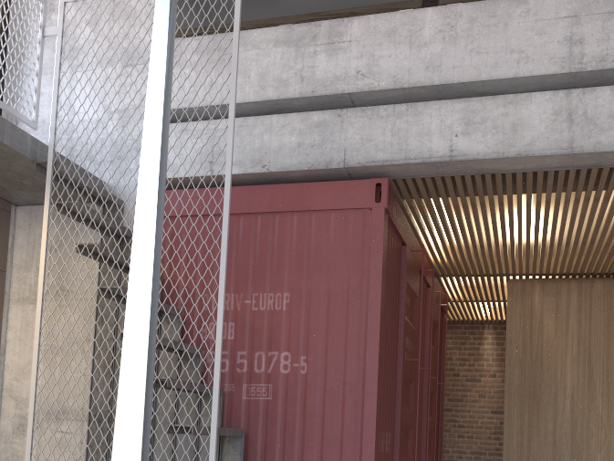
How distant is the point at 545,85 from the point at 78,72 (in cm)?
367

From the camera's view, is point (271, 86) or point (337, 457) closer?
point (337, 457)

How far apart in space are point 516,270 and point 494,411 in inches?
160

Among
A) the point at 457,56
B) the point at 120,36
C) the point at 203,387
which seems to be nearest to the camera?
the point at 203,387

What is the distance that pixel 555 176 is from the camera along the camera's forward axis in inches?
255

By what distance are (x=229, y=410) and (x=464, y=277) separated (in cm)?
457

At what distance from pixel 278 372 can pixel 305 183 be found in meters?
1.44

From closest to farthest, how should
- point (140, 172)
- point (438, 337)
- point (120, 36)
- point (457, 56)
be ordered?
point (140, 172), point (457, 56), point (120, 36), point (438, 337)

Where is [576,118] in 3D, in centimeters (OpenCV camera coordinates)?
(177, -72, 566)

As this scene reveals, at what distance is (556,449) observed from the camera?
28.7ft

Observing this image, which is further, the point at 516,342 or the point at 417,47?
the point at 516,342

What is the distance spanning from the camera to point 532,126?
572 cm

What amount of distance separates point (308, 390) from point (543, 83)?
2.68m

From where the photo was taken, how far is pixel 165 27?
82.4 inches

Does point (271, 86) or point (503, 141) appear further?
point (271, 86)

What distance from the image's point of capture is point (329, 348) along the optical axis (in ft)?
19.0

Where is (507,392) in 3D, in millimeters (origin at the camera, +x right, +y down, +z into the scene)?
(2258, 1812, 9024)

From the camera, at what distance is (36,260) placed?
650 cm

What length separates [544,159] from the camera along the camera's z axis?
573 cm

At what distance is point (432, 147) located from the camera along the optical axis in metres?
5.87

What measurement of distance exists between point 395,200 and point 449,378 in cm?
736

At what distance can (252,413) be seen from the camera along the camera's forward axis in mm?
5823

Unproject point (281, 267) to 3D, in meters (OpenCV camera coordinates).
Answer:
(-0.19, 0.27, 6.06)
